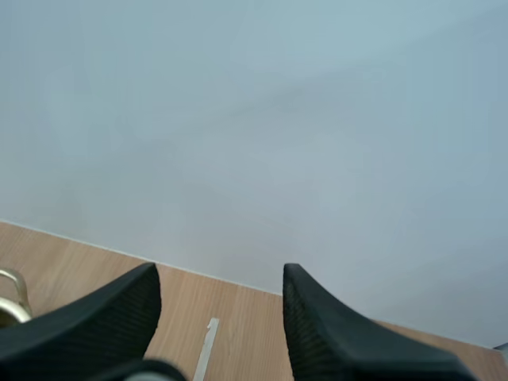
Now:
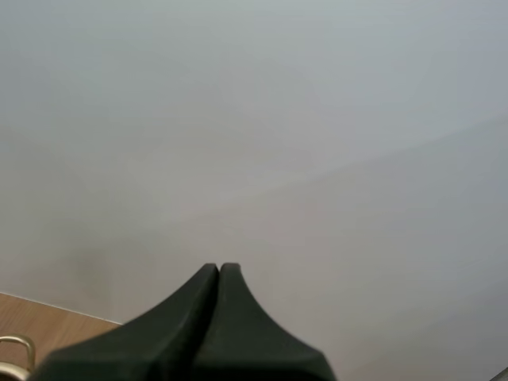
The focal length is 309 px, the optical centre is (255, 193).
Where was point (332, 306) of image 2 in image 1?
[369, 243]
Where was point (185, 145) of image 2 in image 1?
[164, 12]
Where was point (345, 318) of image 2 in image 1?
[384, 257]
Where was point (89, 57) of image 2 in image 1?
out of view
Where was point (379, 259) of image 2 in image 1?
[444, 187]
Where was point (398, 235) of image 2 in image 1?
[480, 152]
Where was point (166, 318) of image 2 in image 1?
on the gripper
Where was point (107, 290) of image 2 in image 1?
[104, 219]
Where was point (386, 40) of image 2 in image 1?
out of view
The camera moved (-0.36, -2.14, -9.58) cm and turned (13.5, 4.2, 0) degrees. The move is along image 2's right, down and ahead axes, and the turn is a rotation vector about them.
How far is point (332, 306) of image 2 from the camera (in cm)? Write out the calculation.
Same point in image 1: (369, 243)
Lens distortion: small
Without the rotation = (369, 243) rotated by (-13.5, -4.2, 0) degrees = (351, 320)
Shift in x = 351 - 332 = 19 px
Pixels from centre = 351 - 255 = 96 px
Depth = (focal length × move right - pixels from centre × move ahead) / shift = (309 × (-0.36) - 96 × (-9.58)) / 19 = (-111.24 - (-919.68)) / 19 = 808.44 / 19 = 42.5 cm
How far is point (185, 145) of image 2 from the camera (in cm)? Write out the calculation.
Same point in image 1: (164, 12)
Lens distortion: small
Without the rotation = (164, 12) rotated by (-13.5, -4.2, 0) degrees = (149, 96)
Shift in y = 96 - 145 = -49 px
Pixels from centre = 96 - 193 = -97 px
Depth = (focal length × move down - pixels from centre × move ahead) / shift = (309 × (-2.14) - (-97) × (-9.58)) / (-49) = (-661.26 - 929.26) / (-49) = -1590.52 / (-49) = 32.5 cm
